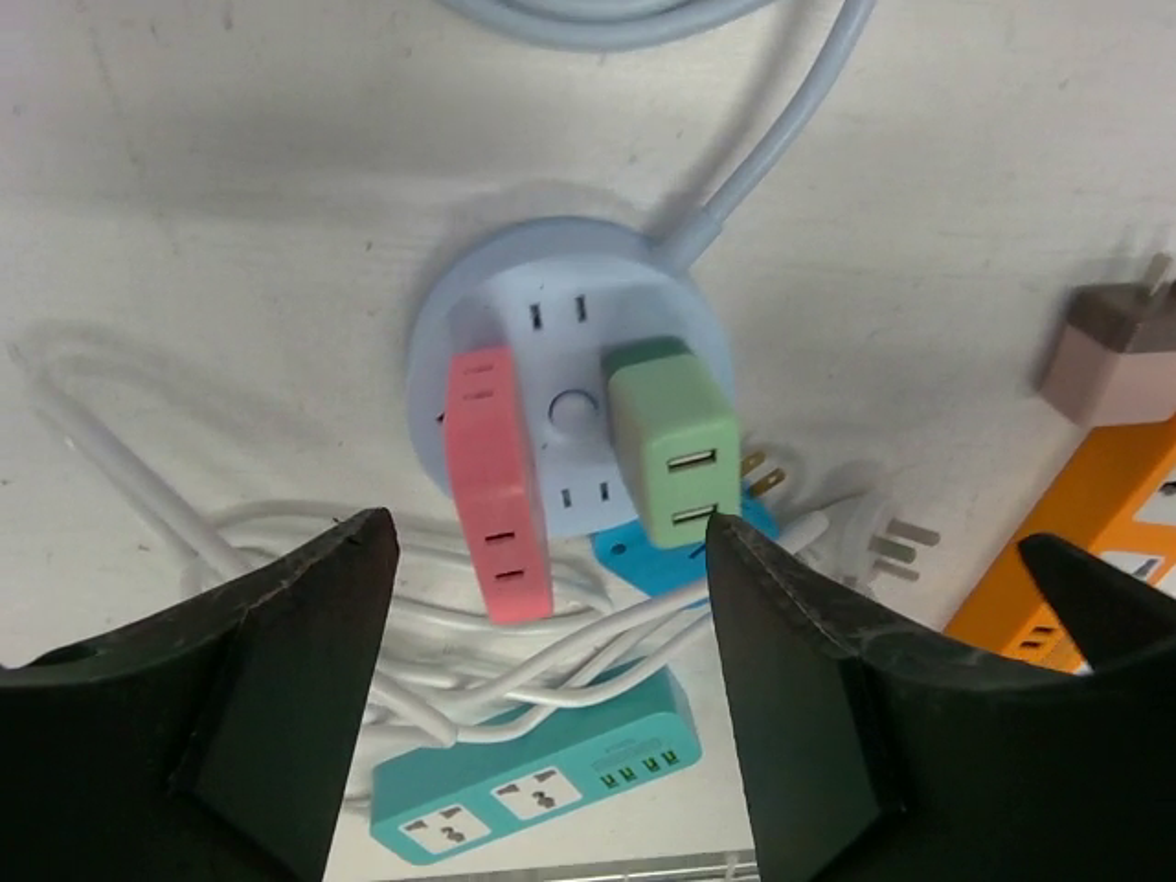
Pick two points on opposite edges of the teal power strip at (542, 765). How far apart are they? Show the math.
True size ≈ 15.7 cm
Opposite edges: (372, 825), (688, 714)
Size in pixels = √((688 - 372)² + (825 - 714)²) = 335 px
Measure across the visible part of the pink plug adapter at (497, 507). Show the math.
True size ≈ 7.0 cm
Opposite edges: (468, 354), (520, 621)
Size in pixels = √((520 - 468)² + (621 - 354)²) = 272 px
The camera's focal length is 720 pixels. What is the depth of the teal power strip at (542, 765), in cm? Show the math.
Depth = focal length × true size / size in pixels = 720 × 15.7 / 335 = 33.7 cm
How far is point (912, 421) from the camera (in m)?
0.28
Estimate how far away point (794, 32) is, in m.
0.20
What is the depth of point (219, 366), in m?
0.23
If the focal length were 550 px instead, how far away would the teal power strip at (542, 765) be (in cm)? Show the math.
Depth = focal length × true size / size in pixels = 550 × 15.7 / 335 = 25.8 cm
